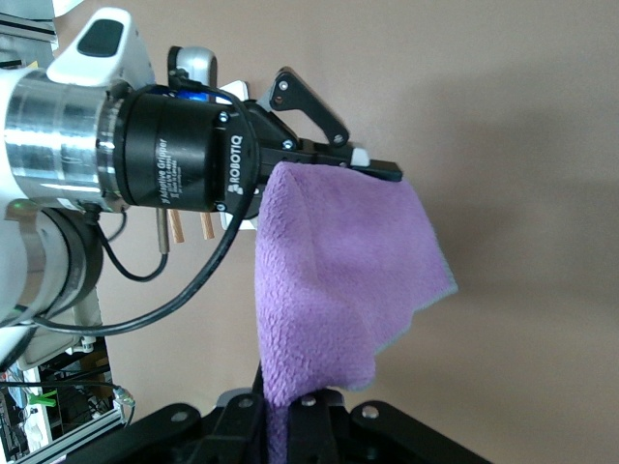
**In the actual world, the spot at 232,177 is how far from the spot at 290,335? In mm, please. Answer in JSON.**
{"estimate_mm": 116}

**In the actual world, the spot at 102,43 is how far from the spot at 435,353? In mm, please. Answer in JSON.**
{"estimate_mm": 456}

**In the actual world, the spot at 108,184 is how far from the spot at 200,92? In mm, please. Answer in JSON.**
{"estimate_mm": 82}

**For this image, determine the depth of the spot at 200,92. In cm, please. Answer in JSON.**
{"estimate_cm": 23.9}

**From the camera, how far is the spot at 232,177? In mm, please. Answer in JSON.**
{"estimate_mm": 221}

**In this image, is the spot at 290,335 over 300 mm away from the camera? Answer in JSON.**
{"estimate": false}

